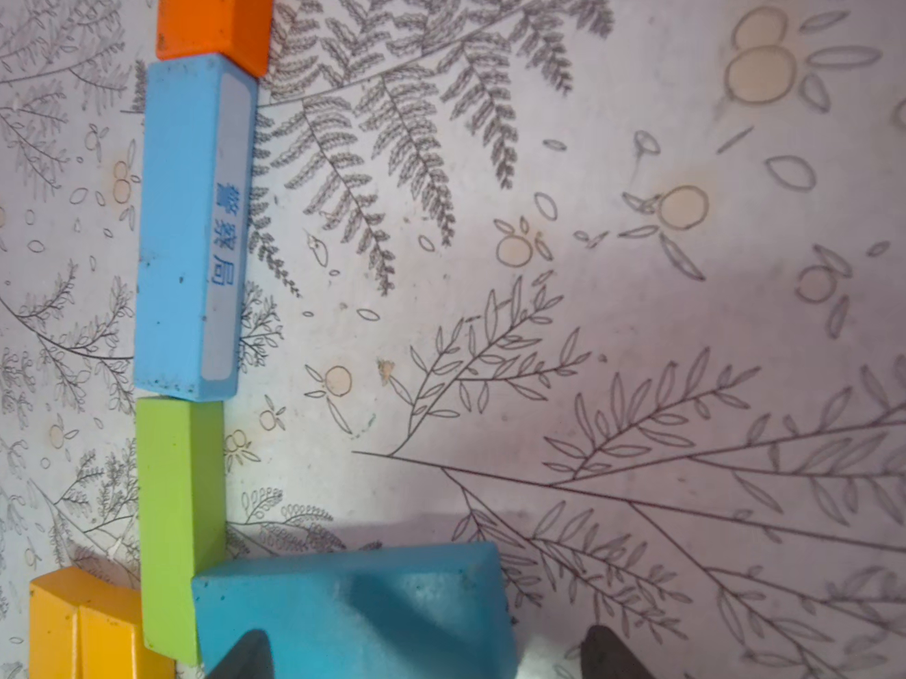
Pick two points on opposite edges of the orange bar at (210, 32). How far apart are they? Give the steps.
True span: about 3.1 cm
Opposite edges: (157, 29), (269, 36)
Span in pixels = sqrt((269 - 157)^2 + (36 - 29)^2) = 112 px
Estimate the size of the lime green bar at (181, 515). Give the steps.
True span: about 7.4 cm
Opposite edges: (178, 399), (186, 663)
Span in pixels = sqrt((186 - 178)^2 + (663 - 399)^2) = 264 px
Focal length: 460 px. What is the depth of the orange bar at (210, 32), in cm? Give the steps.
Distance from the camera = focal length * true span / span in pixels = 460 * 3.1 / 112 = 12.7 cm
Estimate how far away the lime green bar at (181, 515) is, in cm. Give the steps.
Distance from the camera = focal length * true span / span in pixels = 460 * 7.4 / 264 = 12.9 cm
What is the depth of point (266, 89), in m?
0.132
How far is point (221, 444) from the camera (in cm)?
14.4
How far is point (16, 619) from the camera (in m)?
0.204
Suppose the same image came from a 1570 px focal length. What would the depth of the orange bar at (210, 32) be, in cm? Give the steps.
Distance from the camera = focal length * true span / span in pixels = 1570 * 3.1 / 112 = 43.5 cm
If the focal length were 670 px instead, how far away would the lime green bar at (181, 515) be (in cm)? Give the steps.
Distance from the camera = focal length * true span / span in pixels = 670 * 7.4 / 264 = 18.8 cm
